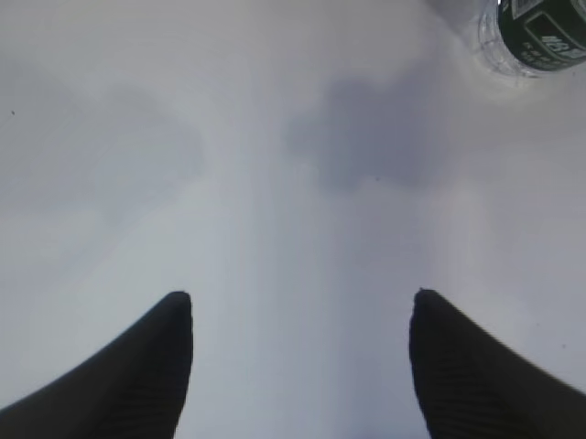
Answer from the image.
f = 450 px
Operator: Tell me the horizontal and vertical moves to align the end effector with the bottle. Use centimeters. A rough figure will do.
Robot: right by 11cm; up by 7cm
Operator: Project the fingertip-to-bottle vector onto the approach axis: how long is it? Use centimeters. A rough figure will do.
Robot: ~14cm
